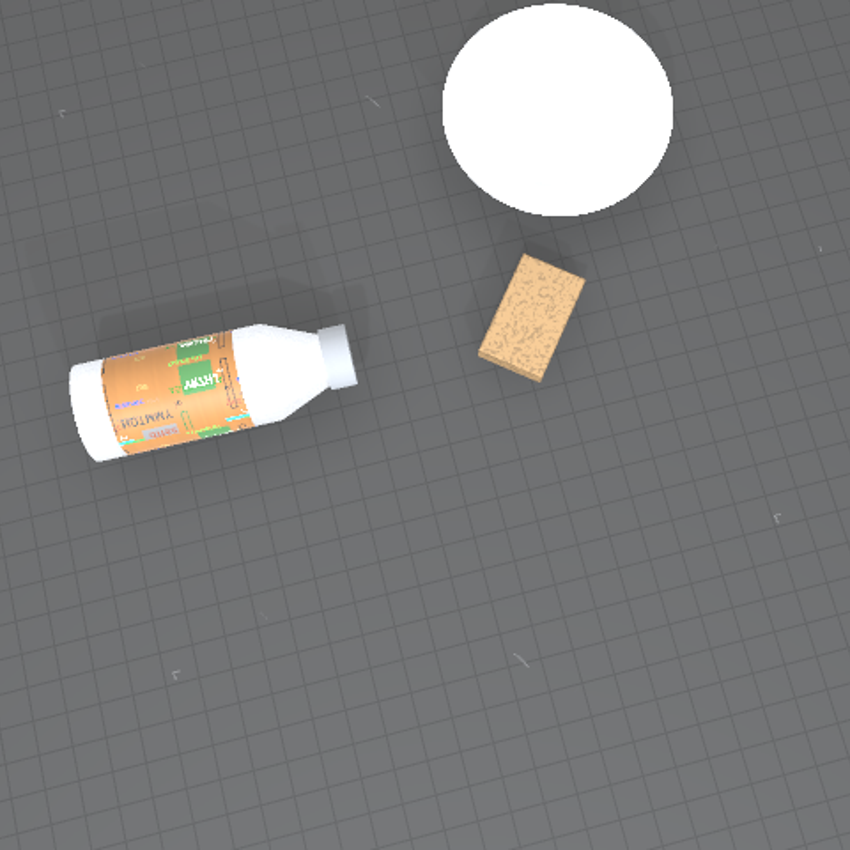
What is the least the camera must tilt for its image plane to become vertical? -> 78 degrees
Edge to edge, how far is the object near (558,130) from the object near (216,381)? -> 0.10 metres
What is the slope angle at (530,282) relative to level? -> 0 degrees
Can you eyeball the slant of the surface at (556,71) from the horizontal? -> 48 degrees
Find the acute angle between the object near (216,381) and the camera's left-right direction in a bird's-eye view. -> 13 degrees
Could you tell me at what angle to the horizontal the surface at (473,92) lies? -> 48 degrees
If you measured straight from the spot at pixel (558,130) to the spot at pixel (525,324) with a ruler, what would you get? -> 0.11 metres
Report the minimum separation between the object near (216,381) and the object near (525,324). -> 0.06 metres
